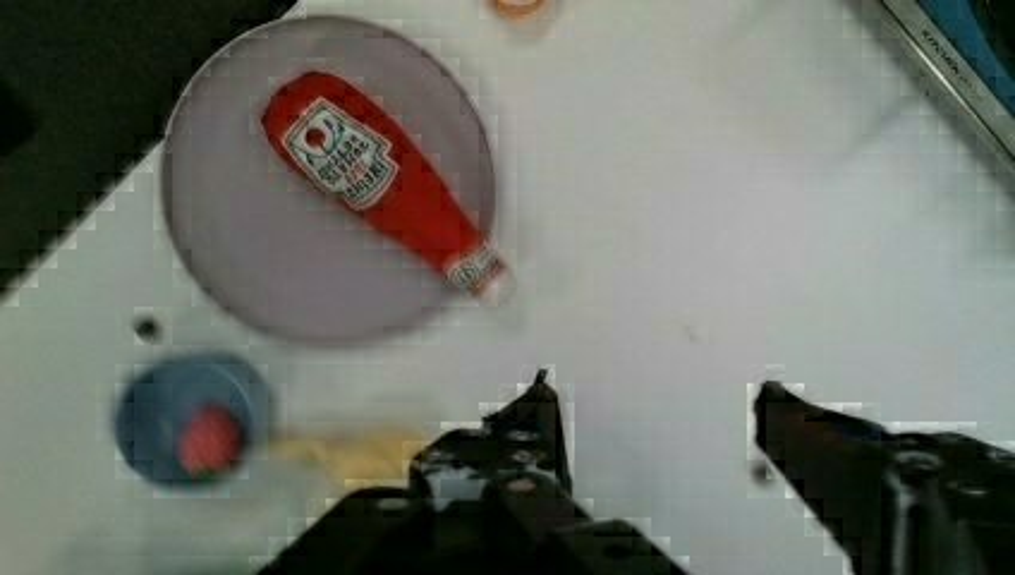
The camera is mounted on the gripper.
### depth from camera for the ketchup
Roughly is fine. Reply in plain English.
Depth: 0.53m.

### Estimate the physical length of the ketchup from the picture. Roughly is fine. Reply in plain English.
Probably 0.22m.

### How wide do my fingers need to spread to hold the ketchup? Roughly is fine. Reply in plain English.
It measures about 0.06m.

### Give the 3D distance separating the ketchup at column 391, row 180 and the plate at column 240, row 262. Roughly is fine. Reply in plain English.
It comes to 0.14m.

